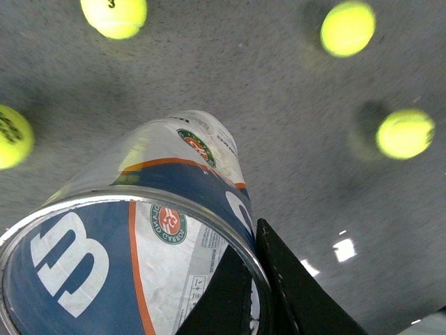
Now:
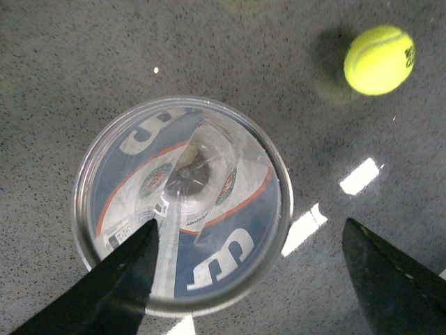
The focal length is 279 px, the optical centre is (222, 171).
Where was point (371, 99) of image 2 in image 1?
[391, 160]
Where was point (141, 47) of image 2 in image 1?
[240, 66]
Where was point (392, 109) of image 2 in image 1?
[404, 174]
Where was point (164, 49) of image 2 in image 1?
[256, 73]
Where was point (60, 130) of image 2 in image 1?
[161, 103]
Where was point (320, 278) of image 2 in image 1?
hidden
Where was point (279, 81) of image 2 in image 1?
[328, 124]
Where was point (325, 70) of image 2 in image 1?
[363, 129]
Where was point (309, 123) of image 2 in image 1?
[341, 163]
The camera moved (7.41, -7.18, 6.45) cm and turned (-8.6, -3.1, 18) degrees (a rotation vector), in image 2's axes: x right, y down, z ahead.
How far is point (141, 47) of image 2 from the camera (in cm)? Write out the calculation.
In image 1: (240, 66)
Lens distortion: small
Without the rotation = (240, 66) rotated by (8.6, 3.1, -18) degrees = (214, 12)
Shift in x = 214 - 141 = 73 px
Pixels from centre = 214 - 222 = -8 px
Depth = (focal length · move right - pixels from centre · move ahead) / shift = (279 · 7.41 - (-8) · 6.45) / 73 = (2067.39 - (-51.6)) / 73 = 2118.99 / 73 = 29.0 cm
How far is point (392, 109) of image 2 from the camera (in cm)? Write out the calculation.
In image 1: (404, 174)
Lens distortion: small
Without the rotation = (404, 174) rotated by (8.6, 3.1, -18) degrees = (416, 69)
Shift in y = 69 - 109 = -40 px
Pixels from centre = 69 - 171 = -102 px
Depth = (focal length · move down - pixels from centre · move ahead) / shift = (279 · (-7.18) - (-102) · 6.45) / (-40) = (-2003.22 - (-657.9)) / (-40) = -1345.32 / (-40) = 33.6 cm
